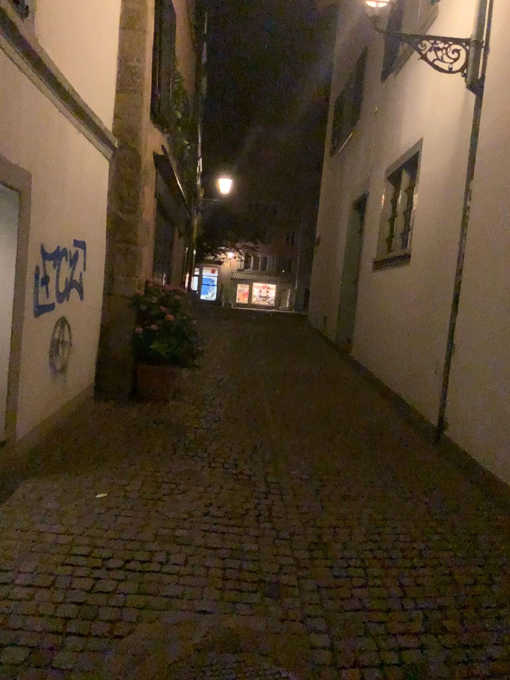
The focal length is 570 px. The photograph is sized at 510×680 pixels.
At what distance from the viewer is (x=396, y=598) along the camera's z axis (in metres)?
2.86

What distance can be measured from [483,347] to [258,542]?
249 centimetres

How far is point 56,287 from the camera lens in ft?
14.7

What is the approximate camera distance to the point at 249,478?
4309 mm

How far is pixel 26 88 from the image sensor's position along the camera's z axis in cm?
351

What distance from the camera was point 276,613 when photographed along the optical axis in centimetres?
268

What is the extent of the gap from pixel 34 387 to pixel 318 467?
2293 millimetres

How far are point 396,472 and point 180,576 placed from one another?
87.4 inches

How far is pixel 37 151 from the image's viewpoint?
3.78 m

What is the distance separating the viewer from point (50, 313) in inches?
173

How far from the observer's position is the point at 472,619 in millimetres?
2707

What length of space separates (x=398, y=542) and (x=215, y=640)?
4.72ft

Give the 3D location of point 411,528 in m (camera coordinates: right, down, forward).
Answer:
(1.01, 1.25, 3.62)

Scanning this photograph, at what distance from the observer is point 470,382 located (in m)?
4.78

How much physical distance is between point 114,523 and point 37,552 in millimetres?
505

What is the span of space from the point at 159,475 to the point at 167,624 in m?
1.69

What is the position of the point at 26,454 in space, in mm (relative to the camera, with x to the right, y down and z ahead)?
(-1652, 884, 4105)

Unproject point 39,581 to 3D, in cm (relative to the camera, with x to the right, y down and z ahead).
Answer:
(-102, 119, 270)
